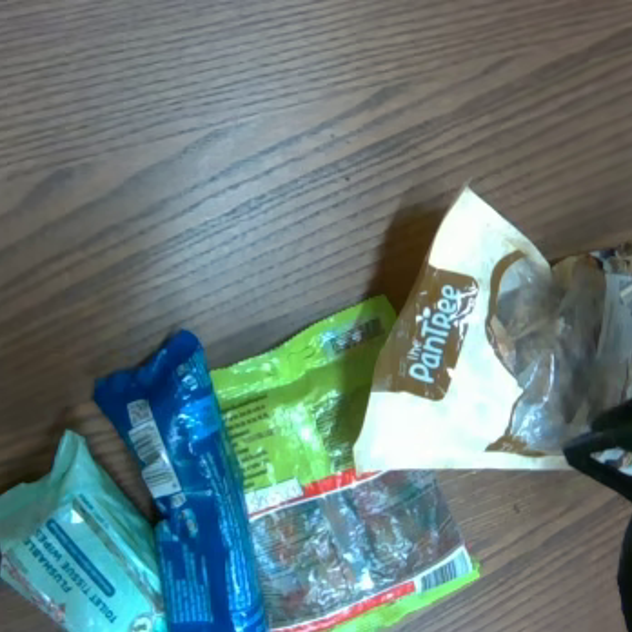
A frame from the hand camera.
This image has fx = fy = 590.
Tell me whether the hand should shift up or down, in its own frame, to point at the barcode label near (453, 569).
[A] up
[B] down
B

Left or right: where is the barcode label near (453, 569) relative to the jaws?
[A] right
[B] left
A

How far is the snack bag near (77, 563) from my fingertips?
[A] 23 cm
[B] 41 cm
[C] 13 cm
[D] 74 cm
A

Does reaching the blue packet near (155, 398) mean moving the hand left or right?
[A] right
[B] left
B

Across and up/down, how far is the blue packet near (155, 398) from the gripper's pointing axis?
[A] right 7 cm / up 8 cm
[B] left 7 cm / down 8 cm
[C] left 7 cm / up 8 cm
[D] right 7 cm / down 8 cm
B

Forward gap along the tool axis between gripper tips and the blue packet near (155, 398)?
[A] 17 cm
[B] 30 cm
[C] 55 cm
A

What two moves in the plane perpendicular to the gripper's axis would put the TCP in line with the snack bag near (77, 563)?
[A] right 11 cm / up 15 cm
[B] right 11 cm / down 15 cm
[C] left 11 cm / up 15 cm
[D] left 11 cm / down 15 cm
D

